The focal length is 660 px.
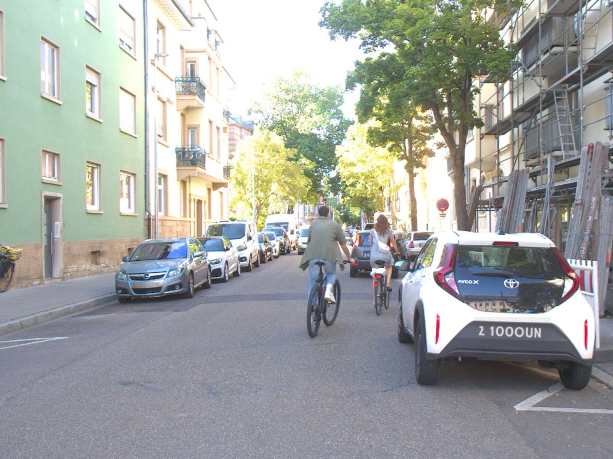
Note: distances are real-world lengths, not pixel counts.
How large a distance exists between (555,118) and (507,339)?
535 inches

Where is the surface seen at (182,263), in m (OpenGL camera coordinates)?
(-2.94, -0.78, -15.73)

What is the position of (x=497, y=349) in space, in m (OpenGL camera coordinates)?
(1.80, -1.08, -6.08)

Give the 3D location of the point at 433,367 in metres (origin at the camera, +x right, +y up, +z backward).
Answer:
(1.21, -1.26, -6.21)

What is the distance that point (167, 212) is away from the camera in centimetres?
3114

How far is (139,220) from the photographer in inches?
1053

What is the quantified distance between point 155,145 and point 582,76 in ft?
61.1

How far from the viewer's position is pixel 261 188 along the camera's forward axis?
63.7 m

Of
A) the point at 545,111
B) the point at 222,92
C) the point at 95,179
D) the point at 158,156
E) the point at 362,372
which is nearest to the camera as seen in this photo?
the point at 362,372

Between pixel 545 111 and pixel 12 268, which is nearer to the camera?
pixel 12 268

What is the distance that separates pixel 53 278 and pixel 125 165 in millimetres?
6802

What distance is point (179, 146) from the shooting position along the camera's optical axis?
33.1 metres

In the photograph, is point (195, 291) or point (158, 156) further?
point (158, 156)

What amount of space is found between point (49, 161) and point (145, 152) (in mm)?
8636

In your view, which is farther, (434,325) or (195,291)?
(195,291)

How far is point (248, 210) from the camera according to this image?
68756 mm

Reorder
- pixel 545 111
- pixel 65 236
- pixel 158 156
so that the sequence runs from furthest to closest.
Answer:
pixel 158 156 > pixel 545 111 > pixel 65 236

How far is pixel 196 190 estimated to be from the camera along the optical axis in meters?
36.4

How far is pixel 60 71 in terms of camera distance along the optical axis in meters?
19.6

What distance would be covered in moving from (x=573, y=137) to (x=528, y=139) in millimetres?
2912

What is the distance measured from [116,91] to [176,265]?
11.0m

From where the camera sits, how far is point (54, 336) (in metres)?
10.7

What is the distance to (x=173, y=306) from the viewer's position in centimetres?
1434
